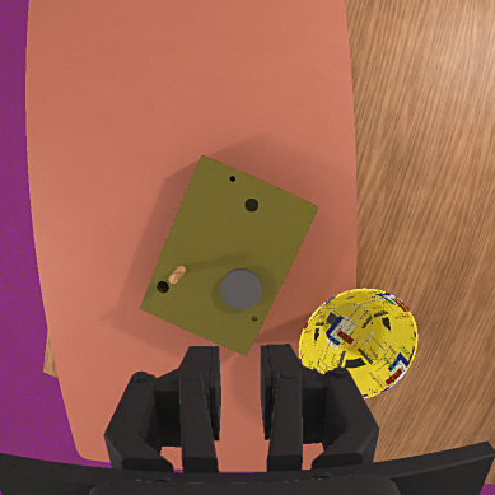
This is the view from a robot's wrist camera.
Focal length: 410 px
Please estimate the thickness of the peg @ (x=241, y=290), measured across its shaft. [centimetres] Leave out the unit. 3.4
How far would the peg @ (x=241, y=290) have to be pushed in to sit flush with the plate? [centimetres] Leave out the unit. 0.7
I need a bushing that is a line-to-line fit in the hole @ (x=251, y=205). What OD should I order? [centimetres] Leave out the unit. 1.1
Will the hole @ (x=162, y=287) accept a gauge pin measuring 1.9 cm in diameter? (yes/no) No.
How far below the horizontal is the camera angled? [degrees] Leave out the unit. 79
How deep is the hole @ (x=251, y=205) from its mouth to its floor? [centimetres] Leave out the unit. 1.3
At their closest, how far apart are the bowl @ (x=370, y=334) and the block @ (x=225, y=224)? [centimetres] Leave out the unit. 3.4
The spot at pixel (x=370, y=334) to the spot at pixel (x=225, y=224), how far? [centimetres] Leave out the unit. 17.4
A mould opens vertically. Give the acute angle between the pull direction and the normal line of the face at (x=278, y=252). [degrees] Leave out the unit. 0
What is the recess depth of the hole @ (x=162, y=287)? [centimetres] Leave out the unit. 1.8
